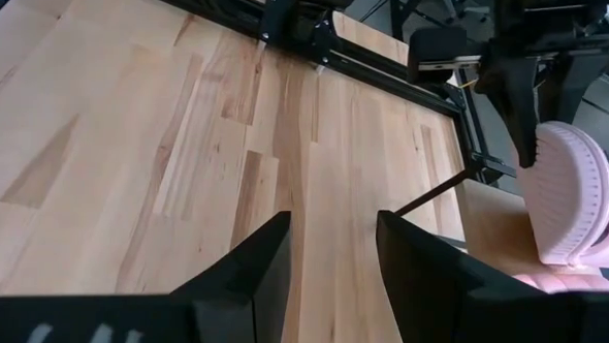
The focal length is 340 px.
* **the surface at 134,180 depth (from camera) (millimeters):** 361
* **the surface at 317,255 z distance from camera (millimeters):** 410
* **shallower of the surface at 563,145 and the surface at 106,181:** surface at 563,145
